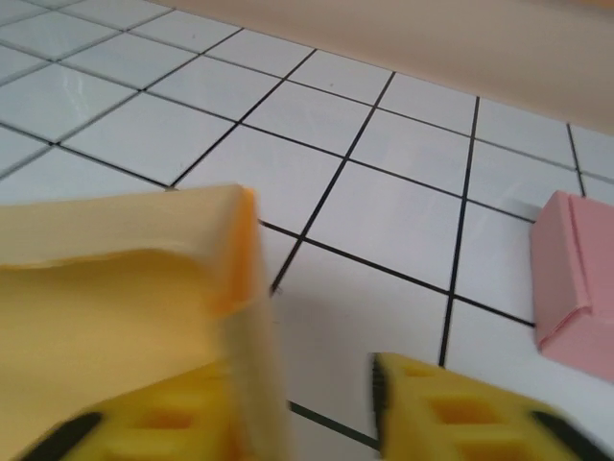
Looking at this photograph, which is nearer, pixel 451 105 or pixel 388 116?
pixel 388 116

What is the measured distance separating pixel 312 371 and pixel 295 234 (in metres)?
0.09

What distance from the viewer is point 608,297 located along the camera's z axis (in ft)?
0.63

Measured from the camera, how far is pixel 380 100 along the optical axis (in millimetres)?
393

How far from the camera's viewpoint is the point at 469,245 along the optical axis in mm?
263

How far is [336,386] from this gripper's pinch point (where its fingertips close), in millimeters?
100

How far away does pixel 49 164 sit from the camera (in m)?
0.26

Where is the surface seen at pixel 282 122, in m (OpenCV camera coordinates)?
(-0.022, -0.100, 0.340)

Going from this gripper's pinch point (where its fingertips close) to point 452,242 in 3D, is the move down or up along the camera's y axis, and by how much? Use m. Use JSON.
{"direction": "up", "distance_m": 0.029}

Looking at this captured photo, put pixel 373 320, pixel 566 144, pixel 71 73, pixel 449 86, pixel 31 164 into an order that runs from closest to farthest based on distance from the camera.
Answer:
pixel 373 320 → pixel 31 164 → pixel 71 73 → pixel 566 144 → pixel 449 86

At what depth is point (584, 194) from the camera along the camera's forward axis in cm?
32.5

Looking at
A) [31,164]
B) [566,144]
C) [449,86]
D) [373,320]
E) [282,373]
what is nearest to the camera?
[282,373]

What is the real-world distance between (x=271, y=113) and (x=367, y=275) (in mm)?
190

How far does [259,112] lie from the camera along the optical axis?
13.58 inches

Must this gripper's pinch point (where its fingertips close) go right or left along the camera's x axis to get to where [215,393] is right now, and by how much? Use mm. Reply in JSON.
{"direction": "left", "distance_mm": 19}

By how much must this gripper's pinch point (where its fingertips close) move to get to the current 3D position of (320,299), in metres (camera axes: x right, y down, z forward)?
(0.006, 0.003, 0.124)

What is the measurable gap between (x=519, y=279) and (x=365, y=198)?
117 millimetres

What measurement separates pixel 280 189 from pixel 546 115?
0.34m

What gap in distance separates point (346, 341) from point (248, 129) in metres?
0.20

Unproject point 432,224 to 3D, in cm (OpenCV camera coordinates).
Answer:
(9.1, -0.7, 27.3)

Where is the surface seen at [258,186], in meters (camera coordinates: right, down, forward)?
(-0.035, -0.035, 0.276)

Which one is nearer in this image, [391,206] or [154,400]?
[154,400]

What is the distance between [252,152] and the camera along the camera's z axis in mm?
304

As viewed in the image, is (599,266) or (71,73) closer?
(599,266)

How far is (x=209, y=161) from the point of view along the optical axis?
28.8 cm

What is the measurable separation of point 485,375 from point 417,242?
0.09 metres

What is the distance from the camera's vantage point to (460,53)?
0.44 metres
